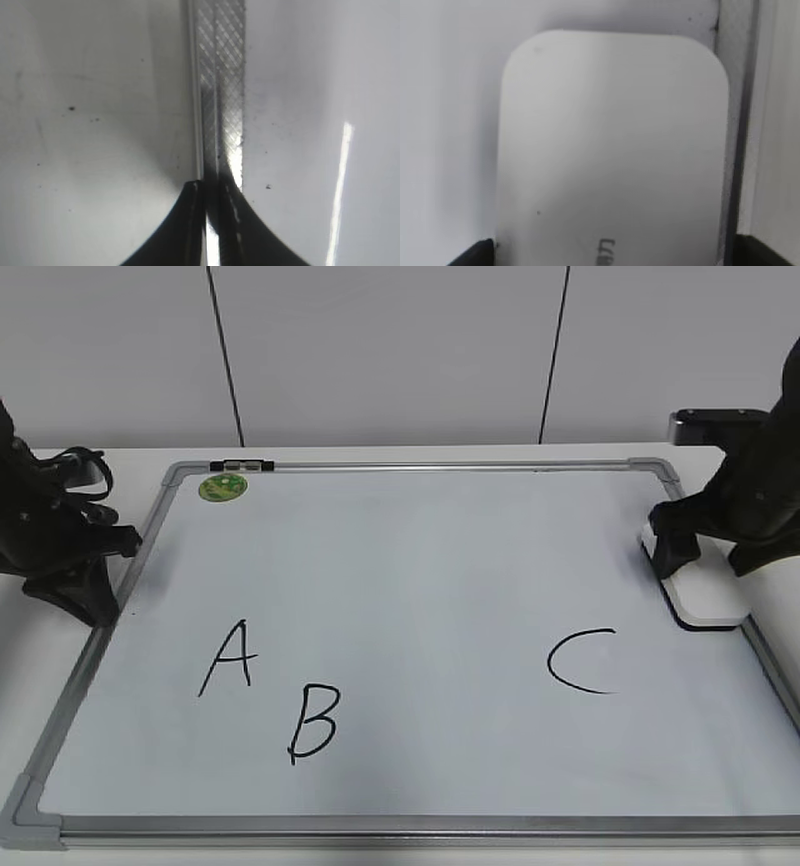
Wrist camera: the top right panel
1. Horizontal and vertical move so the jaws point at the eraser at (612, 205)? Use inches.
Left by 0.0 inches, up by 0.9 inches.
